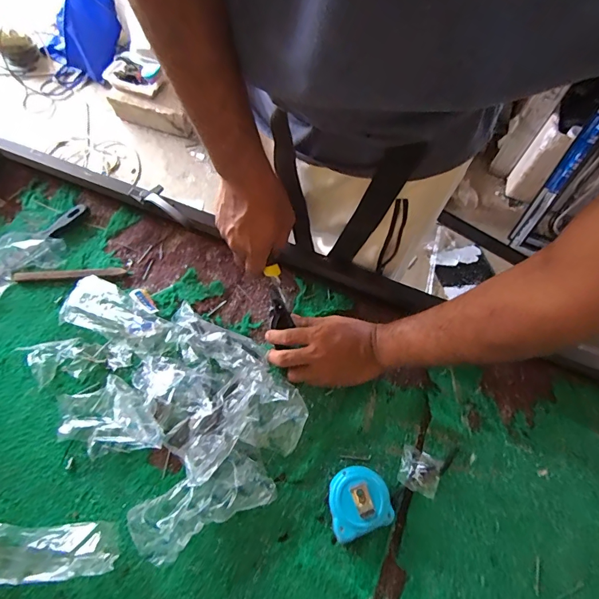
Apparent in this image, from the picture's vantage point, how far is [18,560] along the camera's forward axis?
42.0 centimetres

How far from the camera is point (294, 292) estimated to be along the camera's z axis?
571 mm

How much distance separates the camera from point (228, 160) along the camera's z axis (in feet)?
1.318

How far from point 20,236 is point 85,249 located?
0.081 metres

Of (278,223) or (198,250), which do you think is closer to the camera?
(278,223)

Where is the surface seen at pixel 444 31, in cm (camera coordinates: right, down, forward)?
(7.9, -14.6, 21.4)

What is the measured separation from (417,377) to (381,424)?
0.264ft

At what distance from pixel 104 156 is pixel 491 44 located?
1.652 meters

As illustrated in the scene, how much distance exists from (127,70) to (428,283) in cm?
144.4

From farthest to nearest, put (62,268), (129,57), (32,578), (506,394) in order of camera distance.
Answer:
(129,57) → (62,268) → (506,394) → (32,578)

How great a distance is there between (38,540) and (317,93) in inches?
19.94

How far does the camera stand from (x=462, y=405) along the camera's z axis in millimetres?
508

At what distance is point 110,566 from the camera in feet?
1.373

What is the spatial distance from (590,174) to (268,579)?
4.688 ft

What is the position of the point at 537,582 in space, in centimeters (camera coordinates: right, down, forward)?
(25.7, 30.5, 42.5)

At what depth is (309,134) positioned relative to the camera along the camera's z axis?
421 millimetres

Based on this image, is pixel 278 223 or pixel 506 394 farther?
pixel 506 394

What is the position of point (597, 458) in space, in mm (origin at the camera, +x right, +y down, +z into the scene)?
(368, 196, 486)

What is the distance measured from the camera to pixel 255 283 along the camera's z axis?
0.579 metres

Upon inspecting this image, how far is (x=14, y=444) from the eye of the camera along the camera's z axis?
0.478 metres

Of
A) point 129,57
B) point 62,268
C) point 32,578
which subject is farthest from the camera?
point 129,57

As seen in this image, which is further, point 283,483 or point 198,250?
point 198,250

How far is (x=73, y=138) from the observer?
161.4 centimetres
